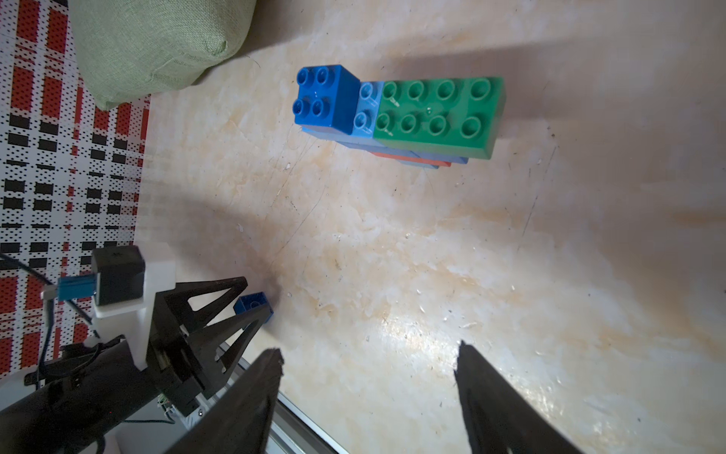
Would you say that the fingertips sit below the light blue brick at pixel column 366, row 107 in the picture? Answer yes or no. Yes.
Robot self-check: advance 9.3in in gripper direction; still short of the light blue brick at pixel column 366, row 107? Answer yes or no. No.
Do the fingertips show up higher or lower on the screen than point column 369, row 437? Higher.
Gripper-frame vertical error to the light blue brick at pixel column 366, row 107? 3.1in up.
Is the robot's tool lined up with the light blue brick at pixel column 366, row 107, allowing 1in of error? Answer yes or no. No.
